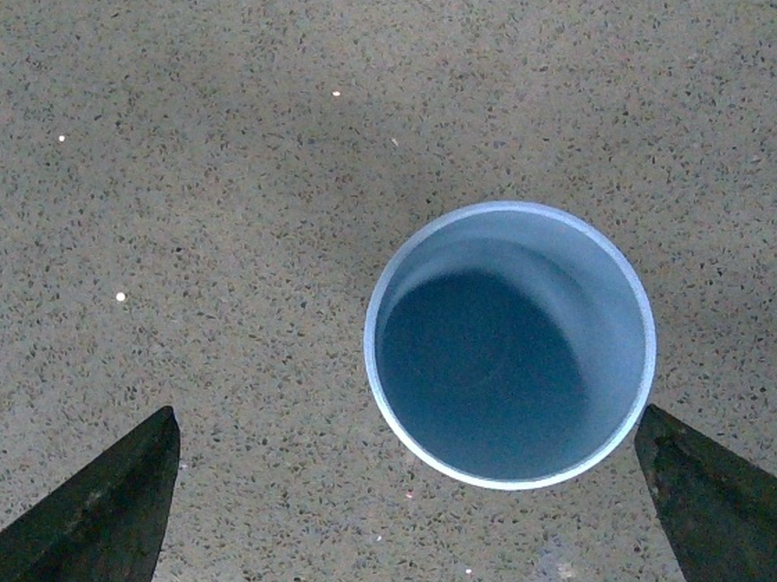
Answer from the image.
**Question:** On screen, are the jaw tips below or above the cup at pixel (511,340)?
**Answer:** below

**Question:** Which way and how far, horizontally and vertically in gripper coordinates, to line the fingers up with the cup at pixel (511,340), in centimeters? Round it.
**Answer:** right by 6 cm, down by 6 cm

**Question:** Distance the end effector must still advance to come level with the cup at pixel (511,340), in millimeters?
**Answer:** about 128 mm

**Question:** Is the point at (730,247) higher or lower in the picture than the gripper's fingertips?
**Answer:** higher

